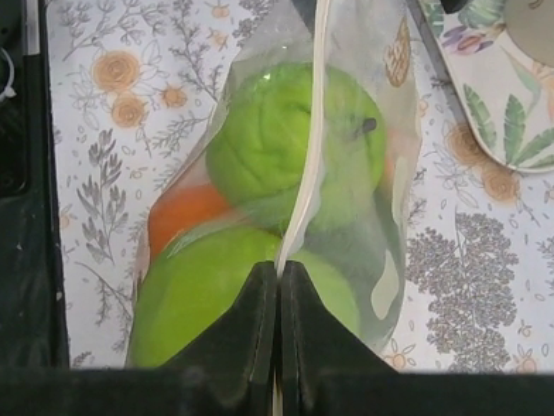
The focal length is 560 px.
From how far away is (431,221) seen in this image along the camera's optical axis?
1.419 ft

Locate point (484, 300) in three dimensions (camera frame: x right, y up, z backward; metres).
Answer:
(0.155, -0.070, -0.414)

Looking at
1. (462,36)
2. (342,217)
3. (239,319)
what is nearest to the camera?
(239,319)

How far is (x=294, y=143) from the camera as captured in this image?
0.18 m

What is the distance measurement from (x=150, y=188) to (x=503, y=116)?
0.29m

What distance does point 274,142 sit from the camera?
187mm

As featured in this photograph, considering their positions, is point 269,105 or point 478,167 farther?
point 478,167

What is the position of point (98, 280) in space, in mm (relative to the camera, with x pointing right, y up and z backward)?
(-132, -54, -412)

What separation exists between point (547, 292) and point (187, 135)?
306 millimetres

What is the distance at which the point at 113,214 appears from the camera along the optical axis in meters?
0.43

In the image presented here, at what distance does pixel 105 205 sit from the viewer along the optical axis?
43.1cm

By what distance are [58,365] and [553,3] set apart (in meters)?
0.46

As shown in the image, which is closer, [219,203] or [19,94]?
[219,203]

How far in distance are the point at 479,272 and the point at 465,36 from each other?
0.21 metres

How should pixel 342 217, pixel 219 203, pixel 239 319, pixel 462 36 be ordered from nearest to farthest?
pixel 239 319 < pixel 342 217 < pixel 219 203 < pixel 462 36

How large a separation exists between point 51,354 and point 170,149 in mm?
176

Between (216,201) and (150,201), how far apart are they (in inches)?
9.48

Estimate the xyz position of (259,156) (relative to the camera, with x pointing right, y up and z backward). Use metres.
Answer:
(-0.006, 0.017, -0.189)

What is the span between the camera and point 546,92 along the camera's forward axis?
0.47m

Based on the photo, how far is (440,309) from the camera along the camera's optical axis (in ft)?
1.35

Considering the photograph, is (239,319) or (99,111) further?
(99,111)

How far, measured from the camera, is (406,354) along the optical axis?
15.76 inches

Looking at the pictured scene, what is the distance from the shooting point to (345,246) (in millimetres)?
177
